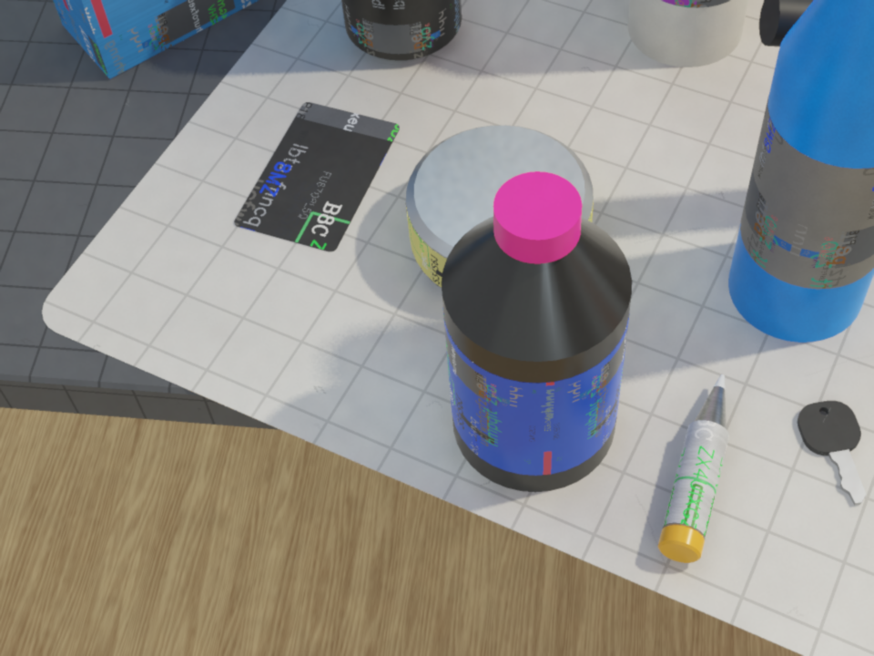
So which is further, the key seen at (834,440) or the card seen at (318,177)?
the card
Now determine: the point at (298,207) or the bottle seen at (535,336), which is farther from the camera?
the point at (298,207)
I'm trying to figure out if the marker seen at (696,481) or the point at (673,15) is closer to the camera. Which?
the marker seen at (696,481)
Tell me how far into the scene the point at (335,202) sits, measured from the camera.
62.9cm
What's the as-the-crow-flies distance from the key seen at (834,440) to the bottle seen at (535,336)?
16.3cm
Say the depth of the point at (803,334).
56.6cm
